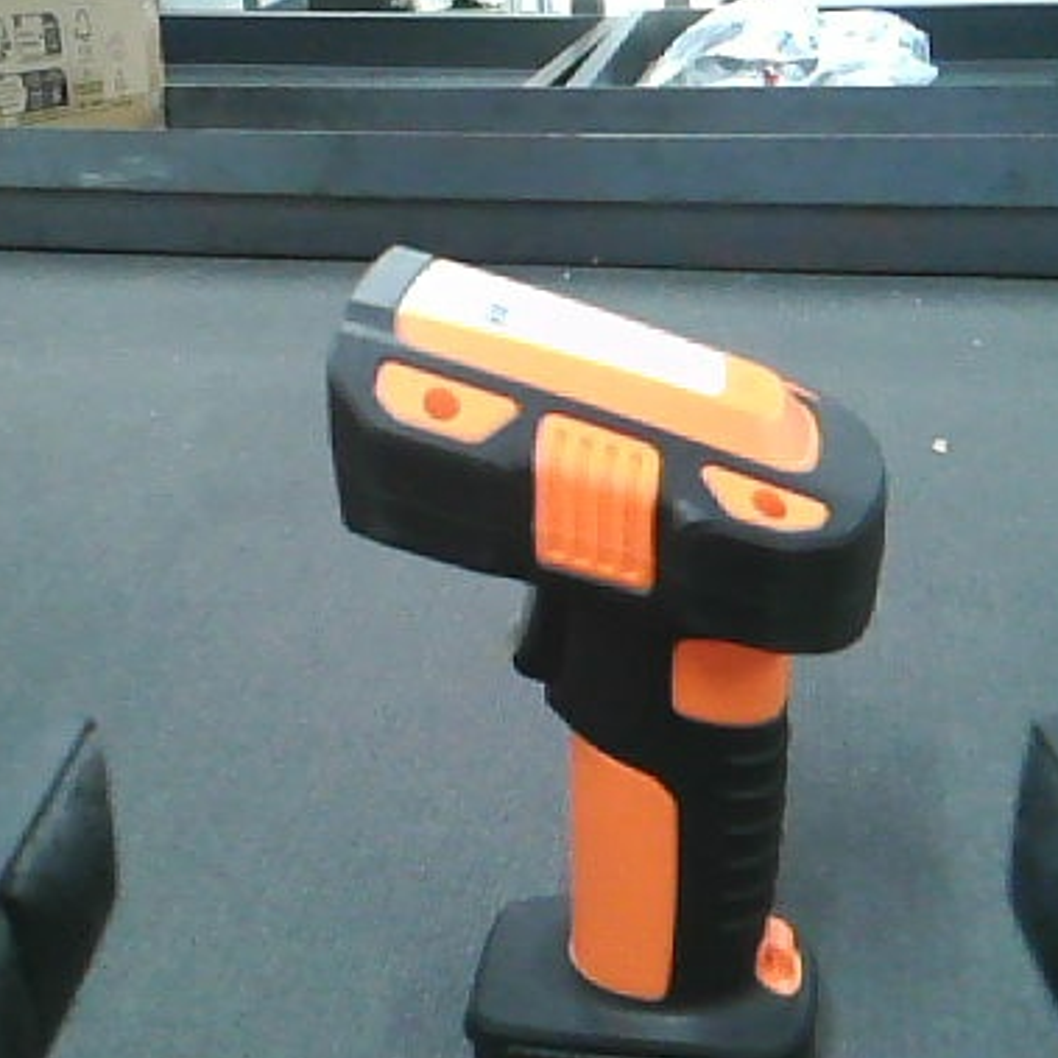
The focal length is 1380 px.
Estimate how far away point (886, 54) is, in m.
1.456
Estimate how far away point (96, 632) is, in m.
0.496
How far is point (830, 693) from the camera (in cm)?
44.9
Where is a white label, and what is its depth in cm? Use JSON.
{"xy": [450, 294], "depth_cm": 25.5}
